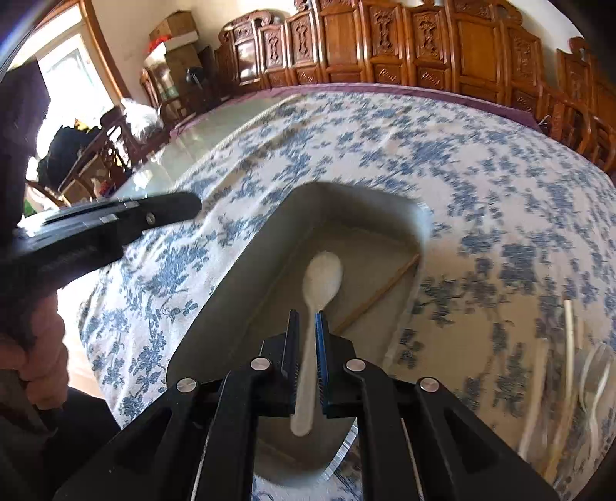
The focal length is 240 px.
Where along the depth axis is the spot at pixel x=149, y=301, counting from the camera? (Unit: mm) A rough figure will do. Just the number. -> 238
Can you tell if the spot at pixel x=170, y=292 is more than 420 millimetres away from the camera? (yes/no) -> No
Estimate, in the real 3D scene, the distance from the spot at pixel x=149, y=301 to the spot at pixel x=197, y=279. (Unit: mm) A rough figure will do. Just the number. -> 75
